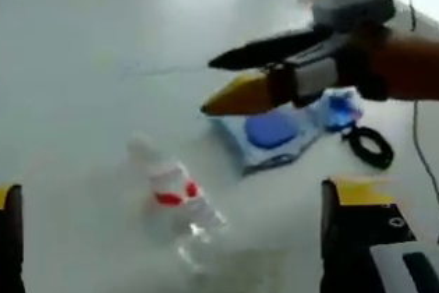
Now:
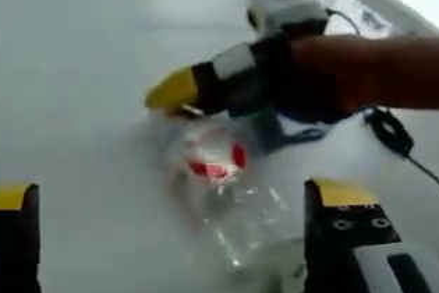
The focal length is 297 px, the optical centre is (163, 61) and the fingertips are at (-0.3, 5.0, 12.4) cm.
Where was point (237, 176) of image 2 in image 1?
[195, 203]
